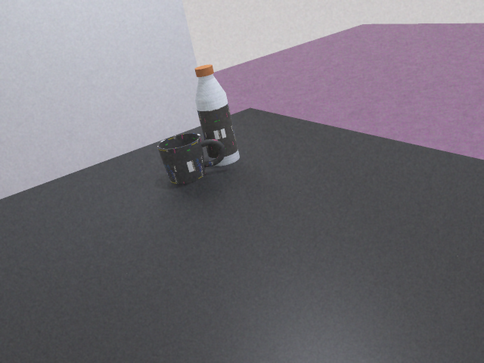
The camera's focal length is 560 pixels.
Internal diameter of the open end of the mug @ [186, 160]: 2.7 inches
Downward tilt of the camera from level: 22°
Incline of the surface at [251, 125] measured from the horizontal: 0°
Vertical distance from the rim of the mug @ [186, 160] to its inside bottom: 2.3 inches
